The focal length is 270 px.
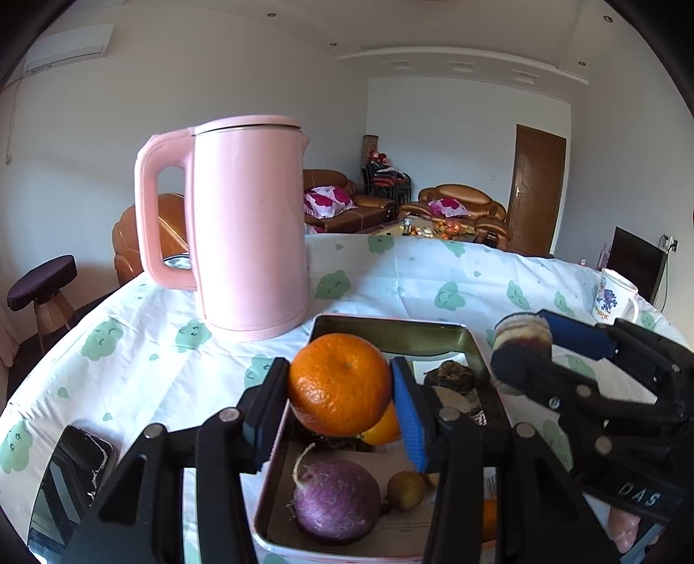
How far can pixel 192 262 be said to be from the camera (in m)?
0.25

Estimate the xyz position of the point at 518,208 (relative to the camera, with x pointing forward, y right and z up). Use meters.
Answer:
(3.348, 2.848, 1.414)

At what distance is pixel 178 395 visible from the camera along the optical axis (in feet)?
0.64

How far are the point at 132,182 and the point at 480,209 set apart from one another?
406.5cm

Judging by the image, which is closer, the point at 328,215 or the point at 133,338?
the point at 133,338

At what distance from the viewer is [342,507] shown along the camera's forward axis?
0.304 feet

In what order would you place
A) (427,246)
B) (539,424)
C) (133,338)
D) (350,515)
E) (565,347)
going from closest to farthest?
(350,515) < (565,347) < (539,424) < (133,338) < (427,246)

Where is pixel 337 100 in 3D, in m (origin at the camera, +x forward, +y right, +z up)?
(3.237, -0.036, 3.004)

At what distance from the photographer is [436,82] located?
3.12m

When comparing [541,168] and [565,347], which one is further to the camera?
[541,168]

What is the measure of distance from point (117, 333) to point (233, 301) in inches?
6.16

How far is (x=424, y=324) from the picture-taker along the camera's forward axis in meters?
0.24

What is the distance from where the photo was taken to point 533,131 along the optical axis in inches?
105.59

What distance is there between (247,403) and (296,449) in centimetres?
10.5

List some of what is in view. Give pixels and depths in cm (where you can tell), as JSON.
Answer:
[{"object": "purple round root", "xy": [336, 501], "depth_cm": 9.5}, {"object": "white mug", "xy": [614, 297]}, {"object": "phone", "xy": [70, 482]}, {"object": "orange mandarin", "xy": [341, 382], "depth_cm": 9.9}, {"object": "tall pink kettle", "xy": [243, 226], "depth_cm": 22.9}, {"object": "small brown fruit", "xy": [406, 488], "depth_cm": 12.1}]

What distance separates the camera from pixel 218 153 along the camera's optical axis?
192mm

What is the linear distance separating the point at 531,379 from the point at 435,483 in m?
0.10

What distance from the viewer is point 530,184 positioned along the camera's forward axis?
308.8 centimetres
